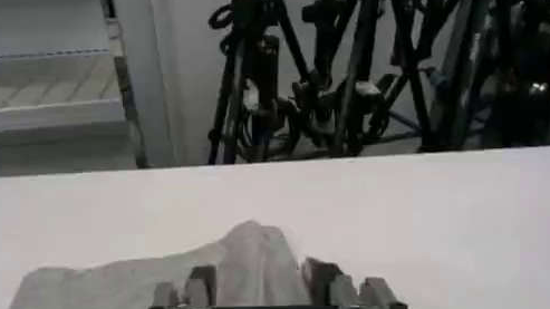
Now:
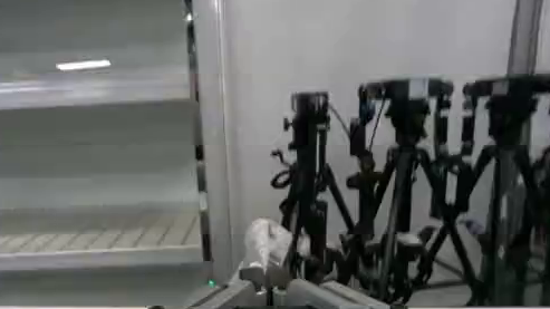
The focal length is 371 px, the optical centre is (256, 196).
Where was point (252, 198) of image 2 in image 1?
[185, 42]
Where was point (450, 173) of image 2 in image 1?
[417, 9]
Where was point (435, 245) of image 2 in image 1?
[393, 94]
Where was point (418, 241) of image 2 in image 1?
[377, 90]
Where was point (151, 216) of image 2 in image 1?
[58, 67]
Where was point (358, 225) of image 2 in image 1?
[314, 71]
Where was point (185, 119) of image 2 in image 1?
out of view
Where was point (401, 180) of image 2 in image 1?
[366, 13]
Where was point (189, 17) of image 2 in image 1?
out of view
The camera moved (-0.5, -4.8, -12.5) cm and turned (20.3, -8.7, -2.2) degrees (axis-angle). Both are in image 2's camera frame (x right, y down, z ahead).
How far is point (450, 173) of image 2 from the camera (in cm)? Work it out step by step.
In image 1: (417, 9)
Lens distortion: small
With the camera's turn undone = (417, 9) rotated by (-20.3, 8.7, 2.2) degrees = (473, 153)
Parallax in x = 473 - 450 = 23 px
Pixels from centre = 473 - 256 = 217 px
Depth = (focal length * move right - pixels from centre * move ahead) / parallax = (371 * (-0.5) - 217 * (-12.5)) / 23 = (-185.5 - (-2712.5)) / 23 = 2527 / 23 = 109.9 cm
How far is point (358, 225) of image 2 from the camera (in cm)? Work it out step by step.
In image 1: (314, 71)
Lens distortion: small
With the camera's turn undone = (314, 71) rotated by (-20.3, 8.7, 2.2) degrees = (372, 208)
Parallax in y = 208 - 225 = -17 px
Pixels from centre = 208 - 196 = 12 px
Depth = (focal length * move down - pixels from centre * move ahead) / parallax = (371 * (-4.8) - 12 * (-12.5)) / (-17) = (-1780.8 - (-150)) / (-17) = -1630.8 / (-17) = 95.9 cm
